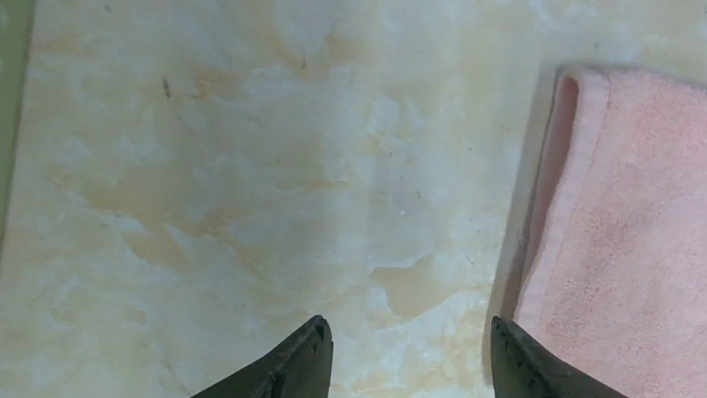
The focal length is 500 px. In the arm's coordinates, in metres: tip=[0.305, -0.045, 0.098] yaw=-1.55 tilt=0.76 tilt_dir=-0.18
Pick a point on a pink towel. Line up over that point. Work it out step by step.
Pink towel: pixel (704, 291)
Going straight down, the gripper lands at: (375, 284)
Offset right in the picture ≈ 0.181 m
Offset up in the picture ≈ -0.010 m
Picture right, in the arm's axes = (cos(yaw), sin(yaw)) = (cos(-1.55), sin(-1.55)) = (0.021, -1.000)
Picture up, in the arm's axes = (-sin(yaw), cos(yaw)) = (1.000, 0.021)
Move = offset right × picture right + offset up × picture up = 0.181 × (0.021, -1.000) + (-0.010) × (1.000, 0.021) = (-0.006, -0.181) m
Target = tip + move = (0.305, -0.045) + (-0.006, -0.181) = (0.299, -0.226) m
Length of the move = √((-0.006)² + (-0.181)²) = 0.181 m
Lined up before the move (within 0.02 m)? 0.181 ≥ 0.02, so no
